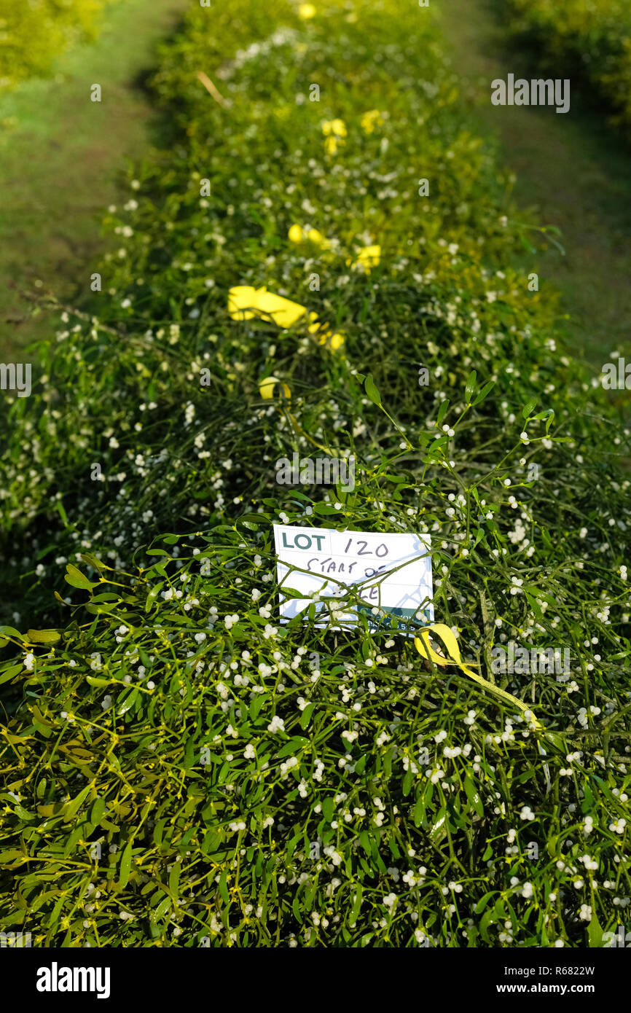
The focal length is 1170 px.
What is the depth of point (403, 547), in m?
1.141
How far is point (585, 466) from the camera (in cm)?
140.8
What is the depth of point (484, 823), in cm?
109.3
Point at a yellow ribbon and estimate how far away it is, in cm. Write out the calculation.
Position in the image: (457, 662)
Edge pixels: (420, 631), (543, 729)
Span in the image = √((543 − 420)² + (729 − 631)²) = 157 px
True span ≈ 14.5 cm
Distance = focal length × true span ÷ span in the image = 1170 × 14.5 ÷ 157 = 108.1 cm
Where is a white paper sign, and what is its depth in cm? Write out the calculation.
Position in the image: (355, 573)
Edge pixels: (277, 564), (431, 589)
Span in the image = √((431 − 277)² + (589 − 564)²) = 156 px
True span ≈ 15.2 cm
Distance = focal length × true span ÷ span in the image = 1170 × 15.2 ÷ 156 = 114.0 cm
